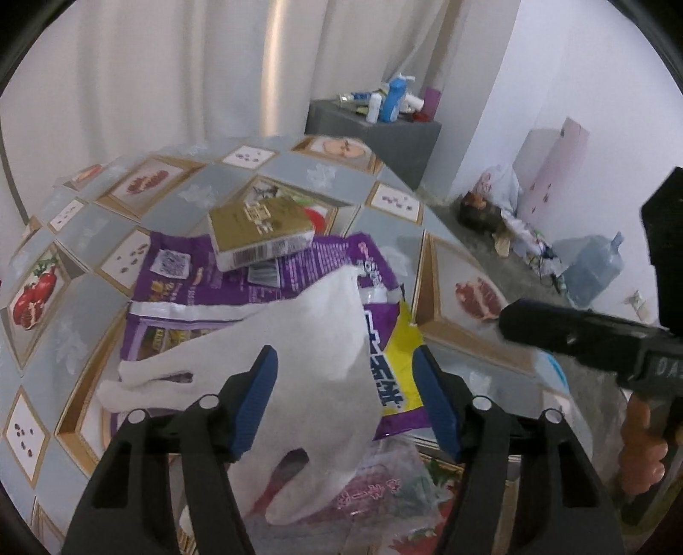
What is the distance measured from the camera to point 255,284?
0.601ft

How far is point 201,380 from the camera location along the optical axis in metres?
0.127

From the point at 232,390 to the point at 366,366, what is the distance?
0.085 meters

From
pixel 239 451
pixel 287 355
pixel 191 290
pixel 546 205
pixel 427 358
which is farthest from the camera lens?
pixel 546 205

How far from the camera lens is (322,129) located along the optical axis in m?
0.835

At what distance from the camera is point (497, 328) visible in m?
0.205

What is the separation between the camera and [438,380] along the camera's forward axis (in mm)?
86

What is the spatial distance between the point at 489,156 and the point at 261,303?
1436 millimetres

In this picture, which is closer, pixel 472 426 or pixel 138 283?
pixel 472 426

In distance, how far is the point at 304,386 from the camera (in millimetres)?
138

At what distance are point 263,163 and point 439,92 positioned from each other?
1.015 meters

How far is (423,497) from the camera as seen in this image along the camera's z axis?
0.378ft

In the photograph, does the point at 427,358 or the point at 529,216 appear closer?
the point at 427,358

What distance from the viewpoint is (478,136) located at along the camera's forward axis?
973mm

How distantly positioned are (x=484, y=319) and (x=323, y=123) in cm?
89.4

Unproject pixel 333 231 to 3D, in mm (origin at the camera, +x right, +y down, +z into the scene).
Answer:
(-7, -52, 242)

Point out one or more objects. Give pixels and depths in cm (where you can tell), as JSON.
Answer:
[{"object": "gold box", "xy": [261, 232], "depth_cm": 17.8}, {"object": "clear wrapper", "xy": [384, 483]}, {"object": "table", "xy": [384, 179], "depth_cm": 32.9}, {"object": "white glove", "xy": [307, 342], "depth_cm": 15.2}, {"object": "purple bag", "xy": [299, 264], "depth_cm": 19.9}]

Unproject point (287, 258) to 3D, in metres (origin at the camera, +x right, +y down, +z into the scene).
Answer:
(-0.041, -0.022, 0.201)
